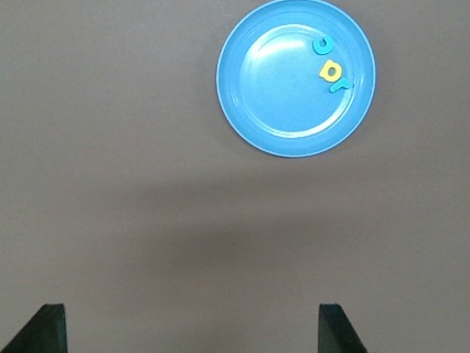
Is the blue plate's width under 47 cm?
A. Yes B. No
A.
